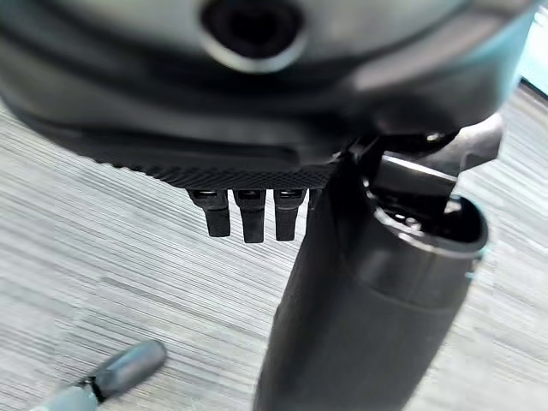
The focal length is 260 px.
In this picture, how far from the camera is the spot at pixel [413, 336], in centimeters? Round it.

7 cm

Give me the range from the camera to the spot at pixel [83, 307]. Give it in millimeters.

537 mm

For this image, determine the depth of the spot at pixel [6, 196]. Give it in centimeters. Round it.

54 cm

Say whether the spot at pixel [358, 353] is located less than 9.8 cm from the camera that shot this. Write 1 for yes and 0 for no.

1

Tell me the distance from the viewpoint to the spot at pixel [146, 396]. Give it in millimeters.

536 mm

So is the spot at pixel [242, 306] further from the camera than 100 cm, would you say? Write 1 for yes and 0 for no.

0

